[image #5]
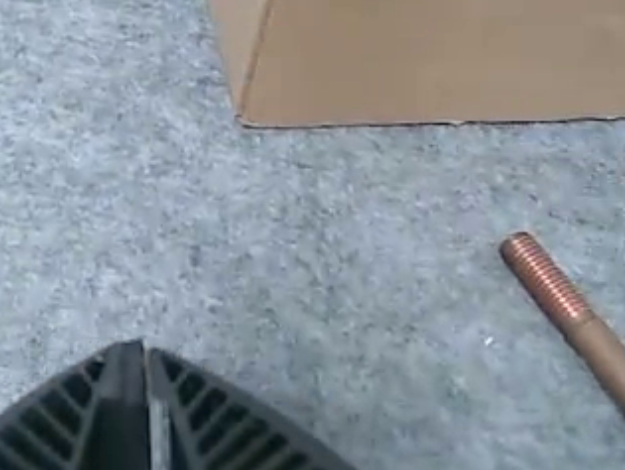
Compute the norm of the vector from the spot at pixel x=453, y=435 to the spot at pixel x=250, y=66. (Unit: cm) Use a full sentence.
Between the spot at pixel x=453, y=435 and the spot at pixel x=250, y=66, the distance is 10.6 centimetres.
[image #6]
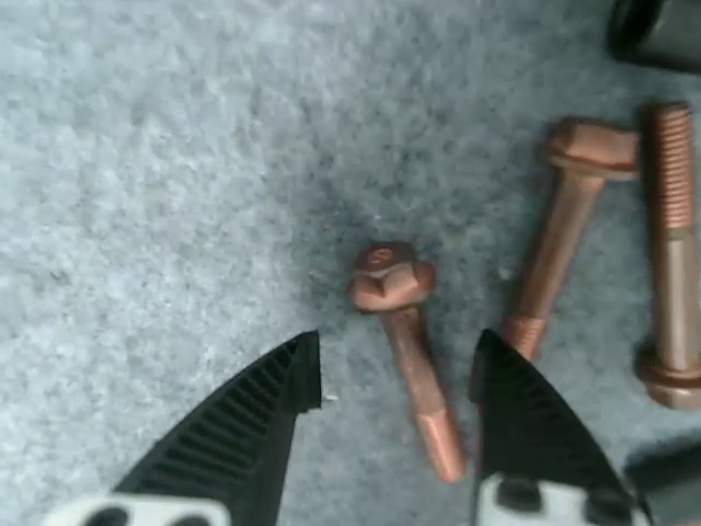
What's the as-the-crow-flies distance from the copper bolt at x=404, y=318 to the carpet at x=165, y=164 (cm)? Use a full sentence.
The real-world distance between the copper bolt at x=404, y=318 and the carpet at x=165, y=164 is approximately 6.5 centimetres.
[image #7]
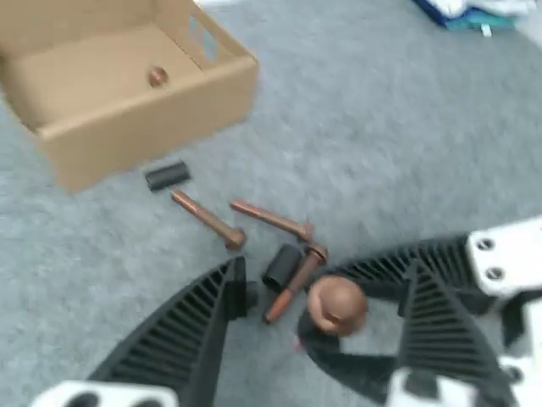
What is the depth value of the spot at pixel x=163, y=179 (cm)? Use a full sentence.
The spot at pixel x=163, y=179 sits 31.8 centimetres from the camera.
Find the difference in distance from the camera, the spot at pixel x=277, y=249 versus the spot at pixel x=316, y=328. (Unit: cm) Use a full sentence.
Relative to the camera, the spot at pixel x=277, y=249 is deeper than the spot at pixel x=316, y=328 by 17.8 centimetres.
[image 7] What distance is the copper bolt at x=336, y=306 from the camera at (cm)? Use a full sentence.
The scene depth at the copper bolt at x=336, y=306 is 12.5 centimetres.
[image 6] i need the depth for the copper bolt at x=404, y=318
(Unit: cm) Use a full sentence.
The copper bolt at x=404, y=318 appears at a camera distance of 11.5 centimetres.
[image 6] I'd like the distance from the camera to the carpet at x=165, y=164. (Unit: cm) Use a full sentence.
Relative to the camera, the carpet at x=165, y=164 sits at a depth of 11.3 centimetres.
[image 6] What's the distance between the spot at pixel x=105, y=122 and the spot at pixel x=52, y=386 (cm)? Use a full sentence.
A straight line from the spot at pixel x=105, y=122 to the spot at pixel x=52, y=386 would be 7.3 centimetres long.
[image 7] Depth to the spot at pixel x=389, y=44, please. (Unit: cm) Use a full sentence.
The spot at pixel x=389, y=44 lies at roughly 52.8 centimetres from the camera.
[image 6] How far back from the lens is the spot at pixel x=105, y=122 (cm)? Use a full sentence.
Looking through the camera, the spot at pixel x=105, y=122 is about 10.9 centimetres away.
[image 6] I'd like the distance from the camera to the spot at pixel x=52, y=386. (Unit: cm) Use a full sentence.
From the lens, the spot at pixel x=52, y=386 is about 13.3 centimetres away.
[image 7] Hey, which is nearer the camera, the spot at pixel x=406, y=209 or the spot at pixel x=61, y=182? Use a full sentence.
For the spot at pixel x=406, y=209 versus the spot at pixel x=61, y=182, closer to the camera is the spot at pixel x=61, y=182.
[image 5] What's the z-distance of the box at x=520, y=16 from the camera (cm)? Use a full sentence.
Along the camera's viewing axis, the box at x=520, y=16 is 24.1 centimetres out.
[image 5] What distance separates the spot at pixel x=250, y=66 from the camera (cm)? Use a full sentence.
The scene depth at the spot at pixel x=250, y=66 is 23.6 centimetres.
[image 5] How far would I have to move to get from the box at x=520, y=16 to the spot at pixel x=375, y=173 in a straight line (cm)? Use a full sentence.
Taking depth into account, the box at x=520, y=16 and the spot at pixel x=375, y=173 are 5.6 centimetres apart.
